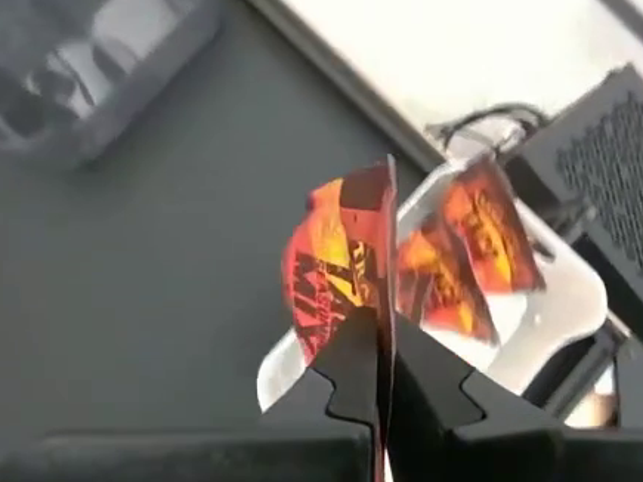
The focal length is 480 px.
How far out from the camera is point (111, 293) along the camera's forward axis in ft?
1.134

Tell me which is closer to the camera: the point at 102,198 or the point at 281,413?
the point at 281,413

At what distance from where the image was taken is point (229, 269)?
35.6cm

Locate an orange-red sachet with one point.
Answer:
(351,265)

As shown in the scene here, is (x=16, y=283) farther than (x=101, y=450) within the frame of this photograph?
Yes

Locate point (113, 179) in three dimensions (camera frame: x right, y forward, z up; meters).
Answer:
(-0.153, 0.356, 0.045)

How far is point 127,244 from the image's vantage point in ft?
1.153

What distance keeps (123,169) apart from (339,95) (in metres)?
0.173

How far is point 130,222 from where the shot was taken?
354 millimetres

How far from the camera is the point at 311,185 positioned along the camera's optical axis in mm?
369

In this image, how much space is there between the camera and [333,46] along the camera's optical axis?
1.201 ft

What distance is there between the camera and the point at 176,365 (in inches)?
13.52

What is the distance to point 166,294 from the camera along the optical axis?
34.9cm

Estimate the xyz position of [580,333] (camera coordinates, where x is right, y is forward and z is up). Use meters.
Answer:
(0.164, 0.300, -0.058)

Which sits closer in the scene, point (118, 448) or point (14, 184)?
point (118, 448)

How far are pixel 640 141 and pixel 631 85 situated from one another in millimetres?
89

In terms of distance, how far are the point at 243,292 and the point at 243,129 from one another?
4.87 inches

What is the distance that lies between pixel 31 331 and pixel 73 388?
49mm
